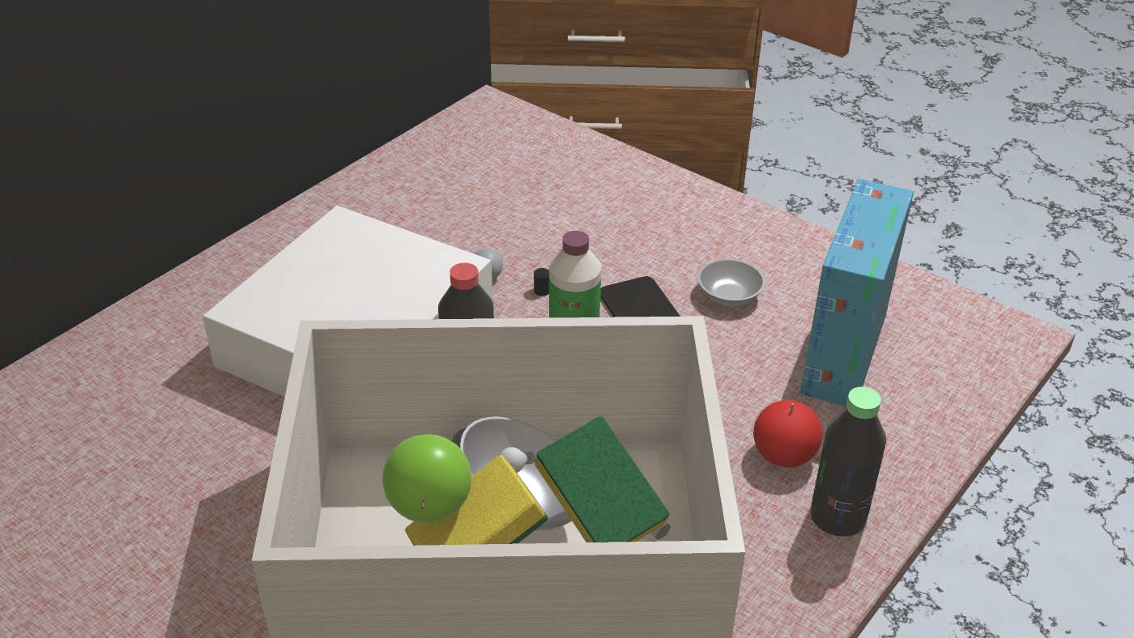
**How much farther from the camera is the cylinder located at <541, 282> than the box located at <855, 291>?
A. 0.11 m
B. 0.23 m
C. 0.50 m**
B. 0.23 m

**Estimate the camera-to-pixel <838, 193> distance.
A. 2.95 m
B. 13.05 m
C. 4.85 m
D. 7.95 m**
A. 2.95 m

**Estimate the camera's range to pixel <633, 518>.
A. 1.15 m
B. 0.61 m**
A. 1.15 m

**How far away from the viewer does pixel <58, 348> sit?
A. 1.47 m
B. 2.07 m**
A. 1.47 m

